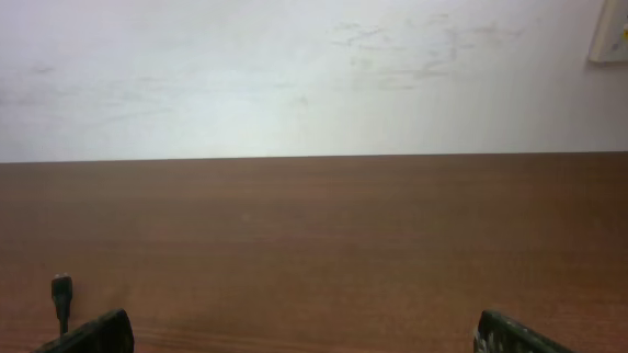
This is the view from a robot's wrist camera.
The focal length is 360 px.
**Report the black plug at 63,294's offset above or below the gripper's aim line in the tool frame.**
148 mm down

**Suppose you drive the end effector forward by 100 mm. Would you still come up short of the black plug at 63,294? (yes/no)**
Yes

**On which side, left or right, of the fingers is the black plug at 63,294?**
left

